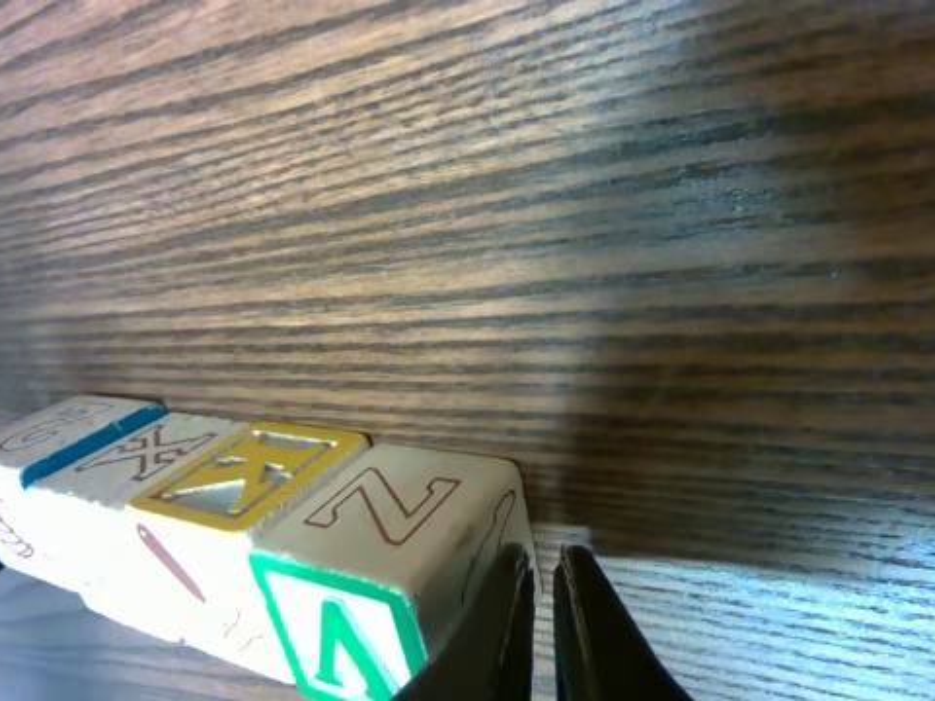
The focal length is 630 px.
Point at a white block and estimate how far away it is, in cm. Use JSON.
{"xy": [371, 563], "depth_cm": 8.3}
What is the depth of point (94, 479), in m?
0.115
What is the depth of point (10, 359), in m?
0.165
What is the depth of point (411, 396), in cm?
10.7
